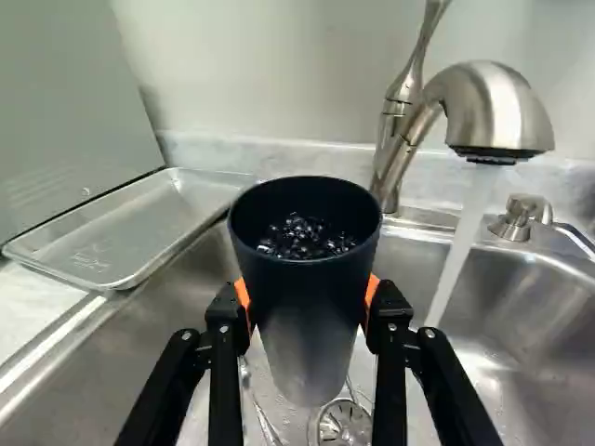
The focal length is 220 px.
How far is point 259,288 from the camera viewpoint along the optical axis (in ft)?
0.309

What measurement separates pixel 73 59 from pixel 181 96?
0.179m

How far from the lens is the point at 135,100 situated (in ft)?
1.352

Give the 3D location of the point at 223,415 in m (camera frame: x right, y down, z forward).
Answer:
(-0.031, 0.070, 0.084)

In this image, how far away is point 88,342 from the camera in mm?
210

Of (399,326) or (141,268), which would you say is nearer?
(399,326)

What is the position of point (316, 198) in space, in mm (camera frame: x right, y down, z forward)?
(7, -20, 135)

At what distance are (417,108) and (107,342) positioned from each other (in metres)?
0.388

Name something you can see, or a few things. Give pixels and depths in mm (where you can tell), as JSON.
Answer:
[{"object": "stainless-steel sink", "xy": [529, 325], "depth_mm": 309}, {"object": "metal tray", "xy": [97, 250], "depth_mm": 305}, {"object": "dark tumbler", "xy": [312, 320]}, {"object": "cup", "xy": [309, 297]}, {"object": "faucet", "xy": [488, 102], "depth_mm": 120}]

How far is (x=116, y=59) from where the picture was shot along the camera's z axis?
0.368m

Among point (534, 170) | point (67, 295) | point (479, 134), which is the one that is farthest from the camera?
point (534, 170)

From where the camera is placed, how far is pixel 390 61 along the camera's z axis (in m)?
0.348

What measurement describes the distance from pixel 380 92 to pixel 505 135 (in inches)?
12.66

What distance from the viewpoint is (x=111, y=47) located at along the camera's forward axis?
35.5cm

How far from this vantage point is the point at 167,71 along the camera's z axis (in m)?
0.445

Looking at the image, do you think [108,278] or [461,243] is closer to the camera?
[461,243]

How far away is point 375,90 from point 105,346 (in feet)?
1.661

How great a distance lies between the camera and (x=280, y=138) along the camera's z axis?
1.489 feet
